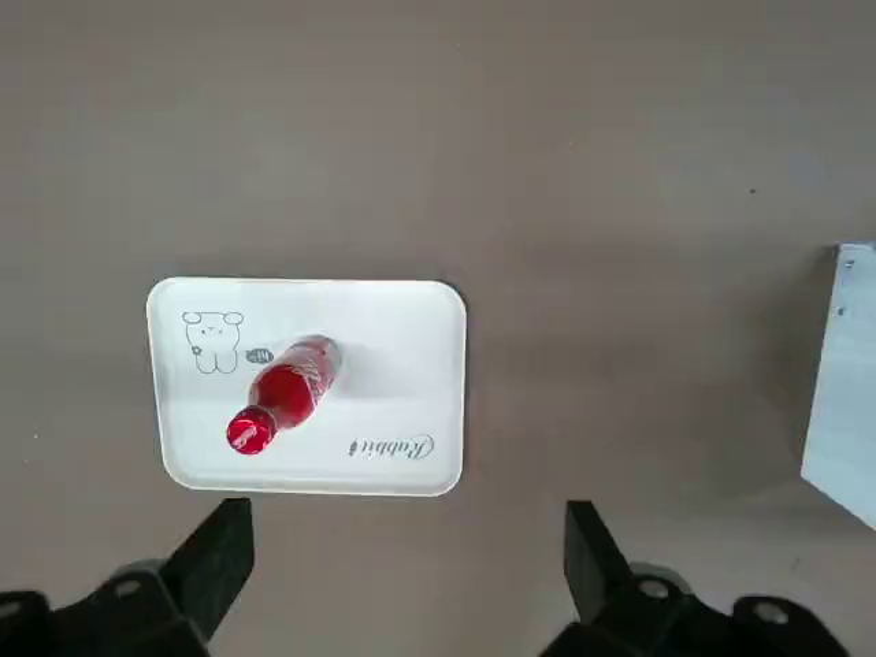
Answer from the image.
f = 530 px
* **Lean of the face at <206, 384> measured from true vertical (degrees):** 90
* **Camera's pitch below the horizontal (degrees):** 78
